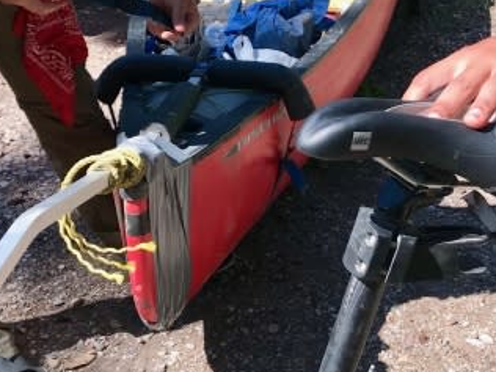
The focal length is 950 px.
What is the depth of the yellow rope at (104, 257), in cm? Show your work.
Edges: (118, 146), (118, 284)
True span ≈ 34.6 cm
Apparent span = 284 - 146 = 138 px
Distance from the camera = focal length × true span / apparent span = 950 × 34.6 / 138 = 238.2 cm
